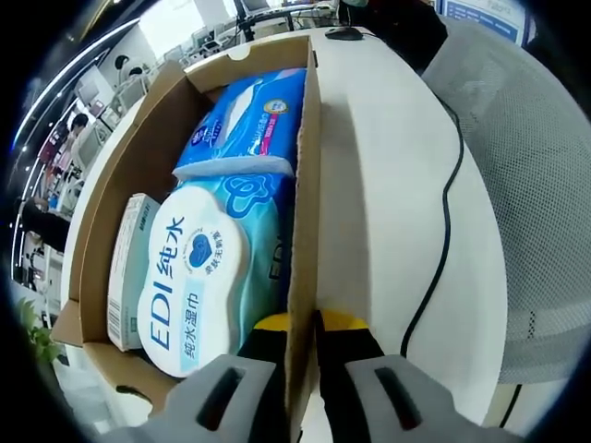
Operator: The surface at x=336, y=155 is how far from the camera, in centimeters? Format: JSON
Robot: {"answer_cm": 16.4}
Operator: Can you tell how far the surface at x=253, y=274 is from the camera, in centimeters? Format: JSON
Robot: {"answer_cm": 8.2}
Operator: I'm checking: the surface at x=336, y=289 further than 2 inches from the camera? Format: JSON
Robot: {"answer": true}
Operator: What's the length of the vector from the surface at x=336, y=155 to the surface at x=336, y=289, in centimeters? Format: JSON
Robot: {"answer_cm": 11.2}
